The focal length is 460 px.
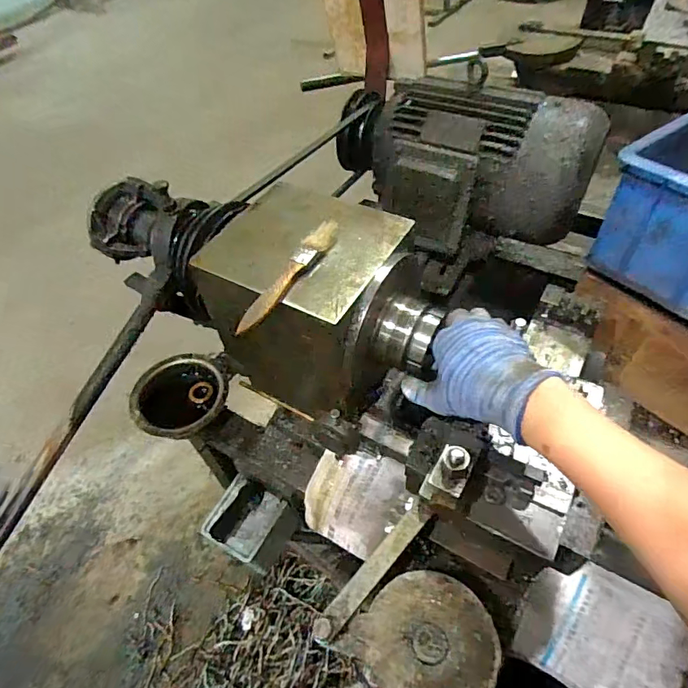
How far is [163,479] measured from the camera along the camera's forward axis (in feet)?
4.605

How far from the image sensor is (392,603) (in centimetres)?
37.1

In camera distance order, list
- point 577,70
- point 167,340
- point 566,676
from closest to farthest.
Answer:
point 566,676 → point 577,70 → point 167,340

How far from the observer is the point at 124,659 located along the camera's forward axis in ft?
3.649

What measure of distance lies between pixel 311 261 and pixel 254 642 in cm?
102.7

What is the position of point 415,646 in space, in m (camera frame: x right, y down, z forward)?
(0.055, 0.229, 0.351)

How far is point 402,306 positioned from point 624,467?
23.4cm

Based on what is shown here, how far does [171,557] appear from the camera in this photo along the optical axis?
128.1 cm

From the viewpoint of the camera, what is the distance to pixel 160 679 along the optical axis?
1082mm

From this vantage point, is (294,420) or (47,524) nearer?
(294,420)

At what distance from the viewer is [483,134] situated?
2.012ft

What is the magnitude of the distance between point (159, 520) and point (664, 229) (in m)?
1.371

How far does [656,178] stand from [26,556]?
1.617 metres

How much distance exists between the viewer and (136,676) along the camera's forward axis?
3.581 feet

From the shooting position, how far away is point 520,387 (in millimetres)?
329

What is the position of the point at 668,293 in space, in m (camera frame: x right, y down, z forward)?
(0.364, -0.057, 0.520)

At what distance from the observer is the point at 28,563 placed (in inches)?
49.60

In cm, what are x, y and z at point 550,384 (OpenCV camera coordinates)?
(14.8, 2.9, 33.3)

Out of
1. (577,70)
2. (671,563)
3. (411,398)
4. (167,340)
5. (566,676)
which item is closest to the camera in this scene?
(671,563)

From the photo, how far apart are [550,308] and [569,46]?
3.044 ft

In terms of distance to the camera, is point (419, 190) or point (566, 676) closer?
point (566, 676)

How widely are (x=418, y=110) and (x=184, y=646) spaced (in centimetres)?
126.0

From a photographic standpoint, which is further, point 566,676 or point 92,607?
point 92,607
